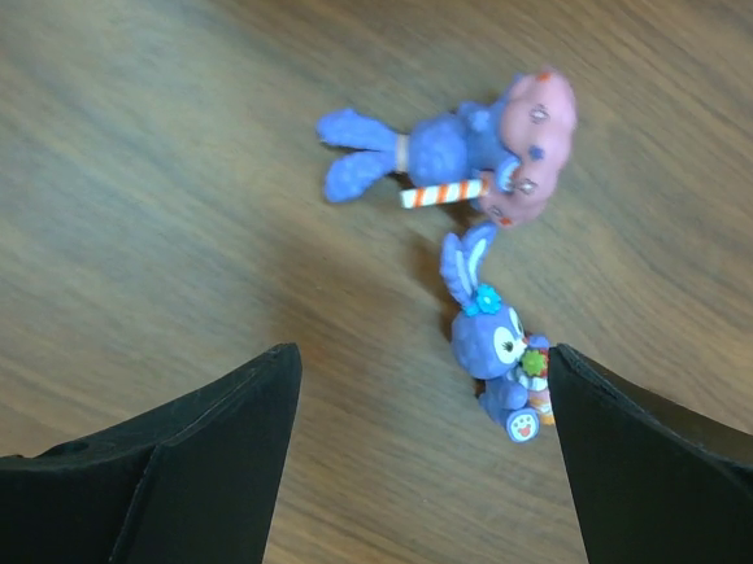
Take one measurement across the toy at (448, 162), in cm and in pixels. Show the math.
Real size ≈ 9.2 cm
Edge pixels: (325, 189), (570, 137)
Apparent size = √((570 − 325)² + (189 − 137)²) = 250 px
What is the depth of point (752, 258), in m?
0.255
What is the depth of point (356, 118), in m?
0.199
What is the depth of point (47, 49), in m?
0.188
